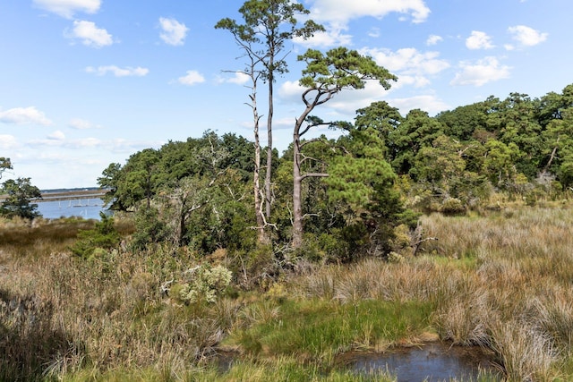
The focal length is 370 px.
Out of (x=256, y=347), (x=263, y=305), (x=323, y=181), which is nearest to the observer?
(x=256, y=347)

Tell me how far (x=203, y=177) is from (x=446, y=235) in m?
11.1

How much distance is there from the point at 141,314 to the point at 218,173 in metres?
6.95

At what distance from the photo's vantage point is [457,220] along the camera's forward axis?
19453 millimetres

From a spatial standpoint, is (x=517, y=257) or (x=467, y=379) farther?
(x=517, y=257)

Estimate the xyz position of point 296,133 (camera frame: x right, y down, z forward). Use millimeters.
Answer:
(322, -1790, 11586)

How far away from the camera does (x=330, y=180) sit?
33.4 ft

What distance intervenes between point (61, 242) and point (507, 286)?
54.5 feet

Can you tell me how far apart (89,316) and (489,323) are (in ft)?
23.0

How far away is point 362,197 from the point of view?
31.8ft

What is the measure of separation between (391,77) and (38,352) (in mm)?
10033

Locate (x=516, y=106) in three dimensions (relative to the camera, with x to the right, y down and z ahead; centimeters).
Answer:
(2598, -952, 4197)

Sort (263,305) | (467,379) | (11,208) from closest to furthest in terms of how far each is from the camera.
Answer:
(467,379) → (263,305) → (11,208)

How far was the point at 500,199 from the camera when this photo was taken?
27.9 metres

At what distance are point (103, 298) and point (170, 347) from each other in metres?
3.12

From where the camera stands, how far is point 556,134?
33.9 meters

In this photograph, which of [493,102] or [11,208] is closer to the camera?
[11,208]

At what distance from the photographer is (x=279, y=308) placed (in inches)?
319

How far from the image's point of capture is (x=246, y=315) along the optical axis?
759 centimetres

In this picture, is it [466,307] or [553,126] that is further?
[553,126]

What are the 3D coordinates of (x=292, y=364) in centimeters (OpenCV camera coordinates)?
(9, 255, 544)

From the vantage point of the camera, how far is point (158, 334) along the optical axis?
6.23 meters

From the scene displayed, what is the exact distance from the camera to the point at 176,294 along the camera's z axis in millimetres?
8602
